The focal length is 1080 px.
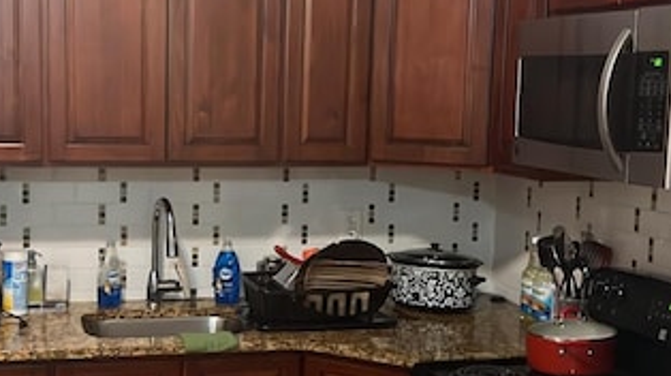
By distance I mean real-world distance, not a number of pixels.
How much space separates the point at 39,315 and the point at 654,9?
2.12m

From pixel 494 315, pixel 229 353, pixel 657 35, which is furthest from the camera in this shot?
pixel 494 315

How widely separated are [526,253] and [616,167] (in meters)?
1.32

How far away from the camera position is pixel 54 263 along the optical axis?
3.65m

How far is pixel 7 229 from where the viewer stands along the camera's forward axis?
359cm

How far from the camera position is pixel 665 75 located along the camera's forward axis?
2.50 metres

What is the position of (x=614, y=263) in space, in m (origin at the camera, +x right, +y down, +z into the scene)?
(0.85, 0.23, 3.40)

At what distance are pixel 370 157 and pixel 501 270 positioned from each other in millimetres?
810

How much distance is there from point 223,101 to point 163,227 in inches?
22.5

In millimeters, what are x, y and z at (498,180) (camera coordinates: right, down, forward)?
(609, -27, 4122)

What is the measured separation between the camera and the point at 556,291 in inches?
137

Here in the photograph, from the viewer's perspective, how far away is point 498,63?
11.2 feet

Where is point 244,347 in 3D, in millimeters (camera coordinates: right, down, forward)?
(-273, 479, 3225)

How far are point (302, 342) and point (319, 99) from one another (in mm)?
798

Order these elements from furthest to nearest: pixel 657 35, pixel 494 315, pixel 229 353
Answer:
pixel 494 315 > pixel 229 353 > pixel 657 35

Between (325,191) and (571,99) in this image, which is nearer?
(571,99)

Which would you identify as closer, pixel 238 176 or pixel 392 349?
pixel 392 349

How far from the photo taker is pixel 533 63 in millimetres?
3146

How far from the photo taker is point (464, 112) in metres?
3.47

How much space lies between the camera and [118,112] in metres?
3.34

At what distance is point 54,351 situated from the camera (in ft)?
10.0

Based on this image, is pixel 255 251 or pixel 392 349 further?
pixel 255 251

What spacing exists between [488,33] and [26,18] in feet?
4.67
